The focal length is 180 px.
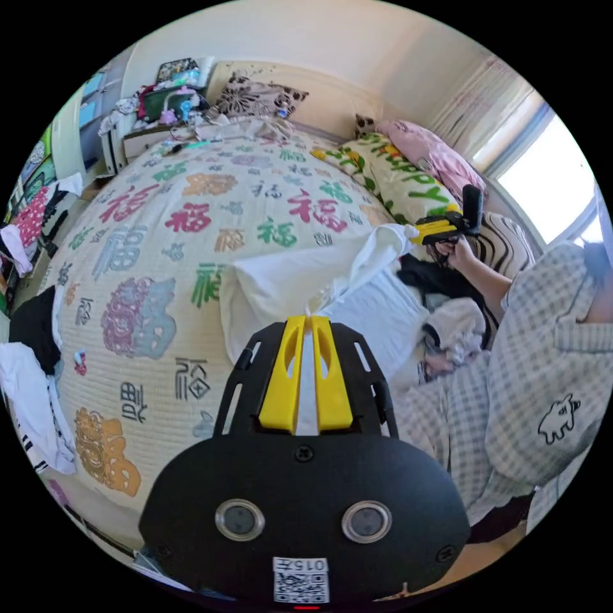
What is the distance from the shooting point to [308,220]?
517mm

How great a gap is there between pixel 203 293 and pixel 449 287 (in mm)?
777

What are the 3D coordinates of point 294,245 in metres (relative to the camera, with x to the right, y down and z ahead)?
(-0.041, -0.174, 0.452)

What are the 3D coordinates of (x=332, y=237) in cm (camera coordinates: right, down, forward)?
(6.8, -22.9, 52.0)

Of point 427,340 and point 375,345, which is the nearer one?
point 375,345

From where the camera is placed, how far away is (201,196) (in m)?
0.433

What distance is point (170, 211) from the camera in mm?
371

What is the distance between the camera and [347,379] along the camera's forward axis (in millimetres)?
76

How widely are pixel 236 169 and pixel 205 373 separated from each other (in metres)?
0.745

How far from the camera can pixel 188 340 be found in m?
0.286

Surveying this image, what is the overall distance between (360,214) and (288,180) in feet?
1.075

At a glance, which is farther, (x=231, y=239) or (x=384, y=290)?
(x=384, y=290)

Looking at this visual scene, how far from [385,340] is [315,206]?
495 millimetres

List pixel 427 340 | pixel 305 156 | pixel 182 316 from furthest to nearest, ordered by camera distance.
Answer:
pixel 305 156 → pixel 427 340 → pixel 182 316

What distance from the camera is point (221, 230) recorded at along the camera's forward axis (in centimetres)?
40.4

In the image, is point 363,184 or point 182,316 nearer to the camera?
point 182,316

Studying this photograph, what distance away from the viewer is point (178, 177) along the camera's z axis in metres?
0.423

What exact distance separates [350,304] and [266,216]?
1.144ft

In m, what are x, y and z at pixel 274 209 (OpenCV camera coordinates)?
(-0.109, -0.317, 0.494)

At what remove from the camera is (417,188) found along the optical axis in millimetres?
664

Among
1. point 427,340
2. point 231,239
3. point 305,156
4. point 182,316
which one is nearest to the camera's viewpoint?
point 182,316

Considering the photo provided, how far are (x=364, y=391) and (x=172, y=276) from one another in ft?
1.380

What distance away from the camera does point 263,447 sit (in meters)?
0.046
